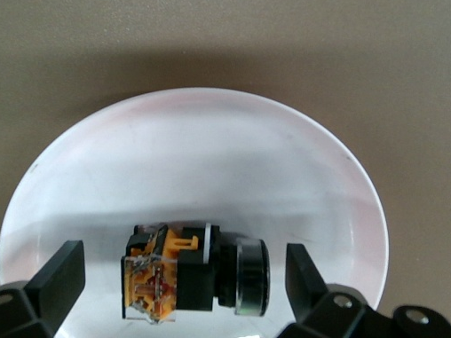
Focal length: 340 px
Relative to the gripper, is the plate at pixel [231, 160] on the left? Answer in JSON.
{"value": false}
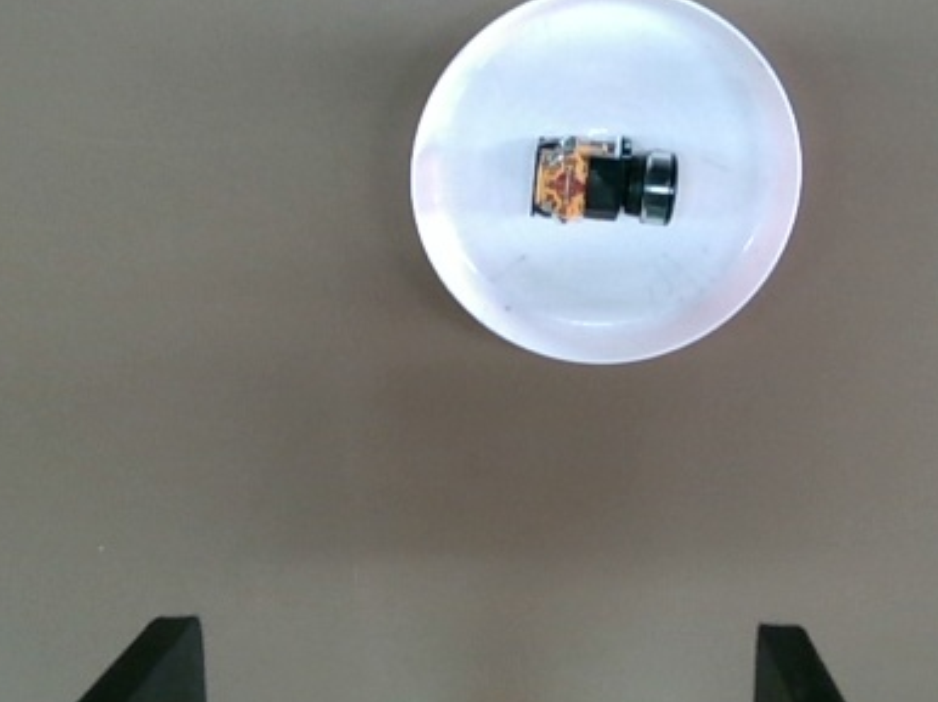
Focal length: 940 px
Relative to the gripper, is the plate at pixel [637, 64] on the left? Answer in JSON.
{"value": false}
